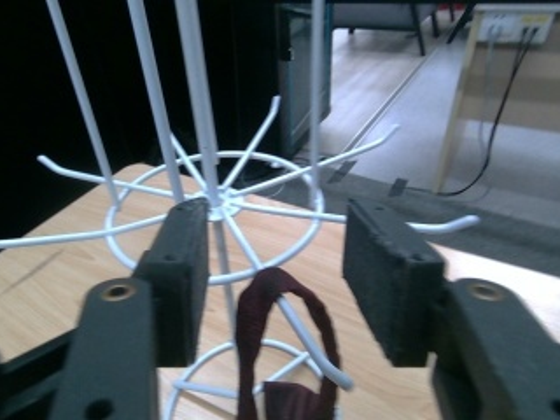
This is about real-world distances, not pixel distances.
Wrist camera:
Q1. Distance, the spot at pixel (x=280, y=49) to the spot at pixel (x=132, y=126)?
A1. Around 0.60 m.

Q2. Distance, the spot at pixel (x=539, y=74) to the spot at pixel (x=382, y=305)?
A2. Around 1.39 m.

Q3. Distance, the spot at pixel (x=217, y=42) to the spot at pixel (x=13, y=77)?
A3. Around 0.66 m.

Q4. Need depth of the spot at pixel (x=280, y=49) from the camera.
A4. Looks like 1.37 m.

